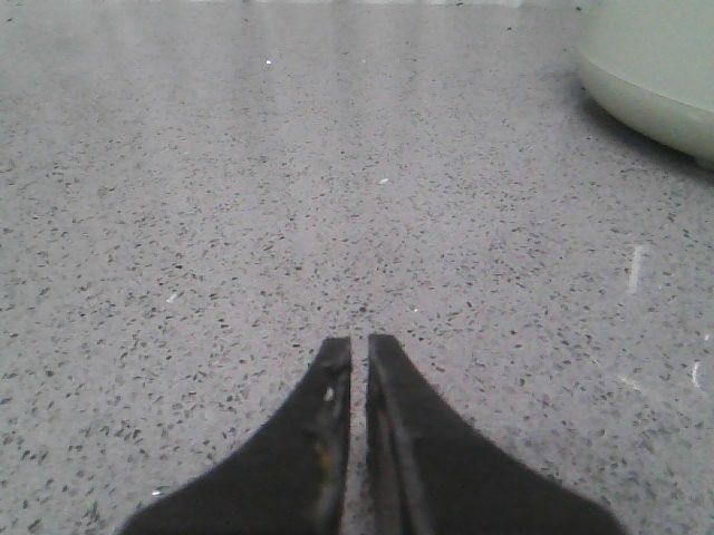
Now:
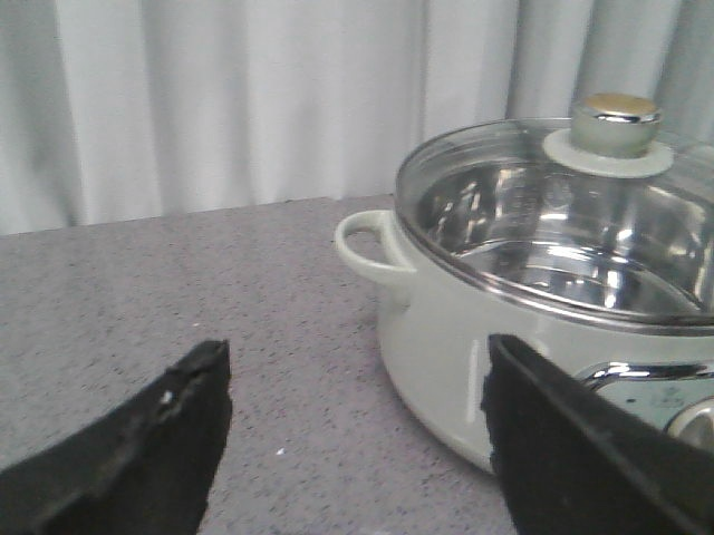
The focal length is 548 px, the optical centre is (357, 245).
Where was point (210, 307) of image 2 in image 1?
[377, 54]
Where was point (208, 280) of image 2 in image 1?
[375, 40]
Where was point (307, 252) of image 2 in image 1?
[481, 33]
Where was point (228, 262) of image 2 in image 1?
[396, 32]
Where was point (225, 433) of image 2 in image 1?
on the gripper
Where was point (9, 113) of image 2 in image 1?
out of view
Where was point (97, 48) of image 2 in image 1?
out of view
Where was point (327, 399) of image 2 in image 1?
[504, 114]
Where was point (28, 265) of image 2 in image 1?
[206, 19]
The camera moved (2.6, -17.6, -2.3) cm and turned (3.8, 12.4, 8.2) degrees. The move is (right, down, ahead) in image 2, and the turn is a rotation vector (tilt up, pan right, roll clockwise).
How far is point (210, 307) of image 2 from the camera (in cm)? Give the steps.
In image 1: (377, 54)
Lens distortion: small
Corrected for the turn = (377, 54) rotated by (-3.8, -12.4, -8.2) degrees = (233, 98)
Parallax in y = 98 - 307 = -209 px
Pixels from centre = 98 - 245 = -147 px
Depth = (focal length × move down - pixels from centre × move ahead) / parallax = (548 × (-17.6) - (-147) × (-2.3)) / (-209) = (-9644.8 - 338.1) / (-209) = -9982.9 / (-209) = 47.8 cm
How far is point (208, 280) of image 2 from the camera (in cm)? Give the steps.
In image 1: (375, 40)
Lens distortion: small
Corrected for the turn = (375, 40) rotated by (-3.8, -12.4, -8.2) degrees = (229, 85)
Parallax in y = 85 - 280 = -195 px
Pixels from centre = 85 - 245 = -160 px
Depth = (focal length × move down - pixels from centre × move ahead) / parallax = (548 × (-17.6) - (-160) × (-2.3)) / (-195) = (-9644.8 - 368) / (-195) = -10012.8 / (-195) = 51.3 cm
